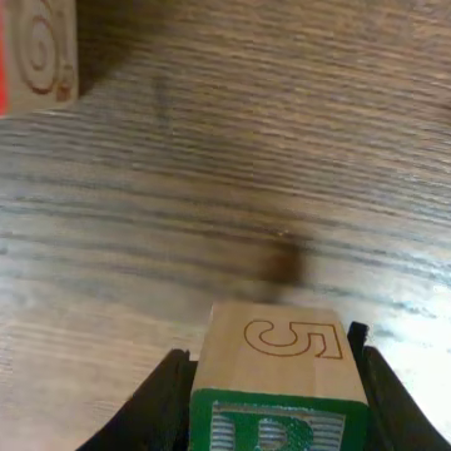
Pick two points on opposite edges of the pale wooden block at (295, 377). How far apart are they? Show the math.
Actual size ≈ 3.0 cm
Edge pixels: (196, 377), (358, 377)
Apparent size = 358 − 196 = 162 px
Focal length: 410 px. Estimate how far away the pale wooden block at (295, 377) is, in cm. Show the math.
Distance = focal length × actual size / apparent size = 410 × 3.0 / 162 = 7.6 cm
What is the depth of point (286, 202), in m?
0.104
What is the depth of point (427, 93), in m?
0.094
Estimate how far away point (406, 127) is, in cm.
9.7
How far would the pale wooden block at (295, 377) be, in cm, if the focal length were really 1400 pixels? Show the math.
Distance = focal length × actual size / apparent size = 1400 × 3.0 / 162 = 25.9 cm
